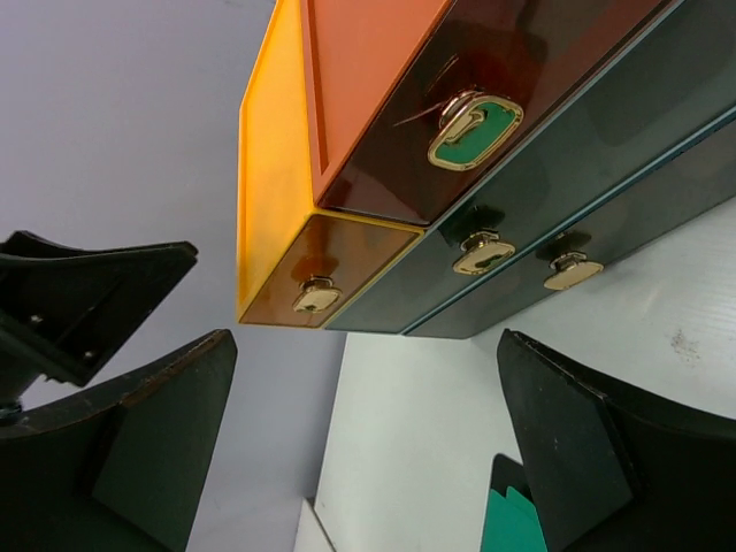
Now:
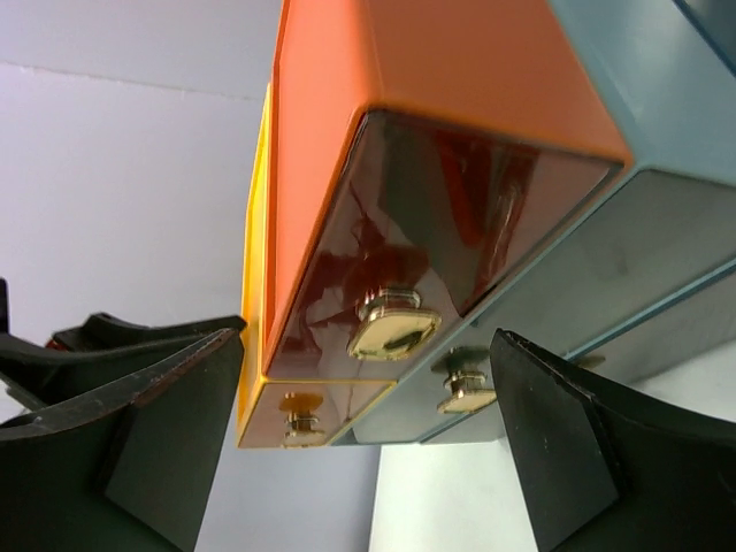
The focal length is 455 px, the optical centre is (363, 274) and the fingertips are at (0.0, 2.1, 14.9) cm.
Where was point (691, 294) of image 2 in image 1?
[686, 150]
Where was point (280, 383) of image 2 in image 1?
[328, 217]
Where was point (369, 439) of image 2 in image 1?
[358, 325]
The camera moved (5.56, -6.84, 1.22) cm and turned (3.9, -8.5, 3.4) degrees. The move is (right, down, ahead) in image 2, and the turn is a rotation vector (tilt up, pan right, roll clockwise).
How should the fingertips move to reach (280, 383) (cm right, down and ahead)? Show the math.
Match in image 1: (328, 217)
Lens distortion: small
With the camera's turn undone = (328, 217) rotated by (-3.9, 8.5, -3.4) degrees = (393, 248)
Disparity in y = 248 − 383 = -135 px
Pixels from centre = 248 − 274 = -26 px
Depth = (focal length × move down − pixels from centre × move ahead) / disparity = (455 × (-6.84) − (-26) × 1.22) / (-135) = (-3112.2 − (-31.72)) / (-135) = -3080.48 / (-135) = 22.8 cm
Right of the camera = (x − centre x) × depth / focal length = (280 − 363) × 22.8 / 455 = -4.2 cm
Down from the camera = (y − centre y) × depth / focal length = (383 − 274) × 22.8 / 455 = 5.5 cm
Offset = (right, down, depth) − fingertips = (-4.2, 5.5, 22.8) − (0.0, 2.1, 14.9) = (-4.2, 3.4, 7.9) cm
Would closing now pinch that exact spot? no
